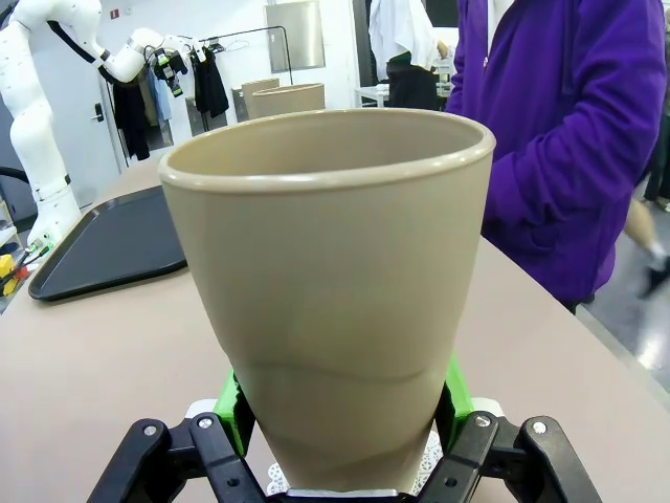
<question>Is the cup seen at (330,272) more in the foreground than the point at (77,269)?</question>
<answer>Yes.</answer>
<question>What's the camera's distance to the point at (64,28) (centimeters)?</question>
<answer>I'd estimate 70.4 cm.</answer>
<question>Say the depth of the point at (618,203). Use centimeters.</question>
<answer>About 41.2 cm from the camera.</answer>
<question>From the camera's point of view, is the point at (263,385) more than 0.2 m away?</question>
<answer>No.</answer>
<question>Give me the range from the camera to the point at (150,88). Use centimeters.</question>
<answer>The camera is 327.0 cm from the point at (150,88).</answer>
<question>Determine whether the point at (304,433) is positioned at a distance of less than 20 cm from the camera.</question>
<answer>Yes.</answer>
